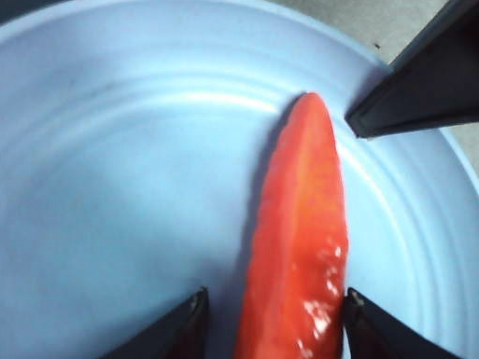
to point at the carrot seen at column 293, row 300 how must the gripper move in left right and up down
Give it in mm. Correction is 4 mm right and 8 mm up.
